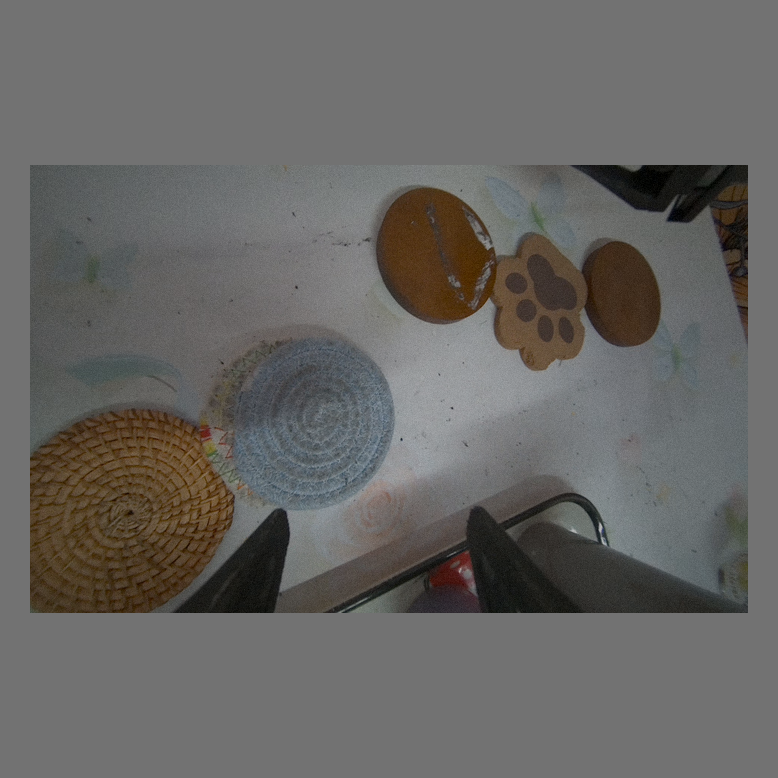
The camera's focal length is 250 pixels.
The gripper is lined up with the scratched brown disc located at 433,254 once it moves 0.048 m to the right and 0.082 m up.
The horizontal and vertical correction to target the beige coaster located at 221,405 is 0.097 m to the left and 0.004 m up.
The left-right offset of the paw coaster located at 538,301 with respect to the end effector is 0.158 m to the right.
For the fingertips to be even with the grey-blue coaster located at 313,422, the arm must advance 0.079 m.
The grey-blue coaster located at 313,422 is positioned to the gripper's left.
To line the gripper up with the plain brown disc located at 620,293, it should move 0.267 m to the right and 0.045 m up.
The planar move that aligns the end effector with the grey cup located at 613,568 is 0.157 m to the right and 0.092 m down.
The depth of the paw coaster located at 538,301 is 0.245 m.
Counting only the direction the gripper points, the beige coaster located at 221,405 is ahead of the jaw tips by 0.073 m.
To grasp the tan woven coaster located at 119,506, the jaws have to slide left.
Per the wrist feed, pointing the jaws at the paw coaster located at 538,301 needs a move up.
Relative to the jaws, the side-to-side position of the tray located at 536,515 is 0.137 m to the right.
